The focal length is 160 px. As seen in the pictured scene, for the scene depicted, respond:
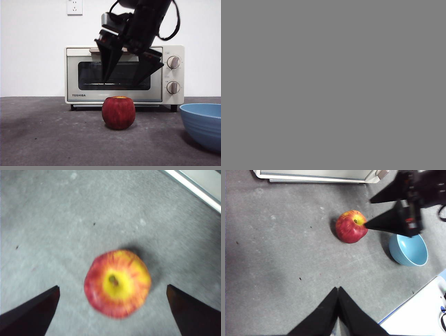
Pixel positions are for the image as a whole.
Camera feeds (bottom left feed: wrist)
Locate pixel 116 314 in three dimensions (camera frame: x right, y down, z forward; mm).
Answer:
(3, 60, 151)

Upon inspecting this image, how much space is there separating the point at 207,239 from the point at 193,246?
0.065ft

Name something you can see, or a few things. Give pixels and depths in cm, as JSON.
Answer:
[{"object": "apple", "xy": [117, 282], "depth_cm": 15.6}]

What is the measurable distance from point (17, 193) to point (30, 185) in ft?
0.081

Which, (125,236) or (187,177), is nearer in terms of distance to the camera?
(187,177)

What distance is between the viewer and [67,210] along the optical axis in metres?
0.230

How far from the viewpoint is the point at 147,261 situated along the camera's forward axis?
8.28 inches

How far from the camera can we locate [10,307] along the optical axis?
0.229 m

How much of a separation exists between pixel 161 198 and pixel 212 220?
0.236 ft

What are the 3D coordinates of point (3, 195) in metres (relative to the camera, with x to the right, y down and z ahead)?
(-0.173, -0.090, 0.246)

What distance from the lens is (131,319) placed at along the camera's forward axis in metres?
0.207

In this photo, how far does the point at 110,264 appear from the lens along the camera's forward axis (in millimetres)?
155

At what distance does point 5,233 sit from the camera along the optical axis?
240 mm

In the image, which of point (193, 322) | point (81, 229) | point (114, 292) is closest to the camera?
point (193, 322)

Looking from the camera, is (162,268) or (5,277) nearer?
(162,268)

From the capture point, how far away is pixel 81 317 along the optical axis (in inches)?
8.49

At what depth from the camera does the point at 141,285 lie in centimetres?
15.0

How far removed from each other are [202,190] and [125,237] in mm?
105
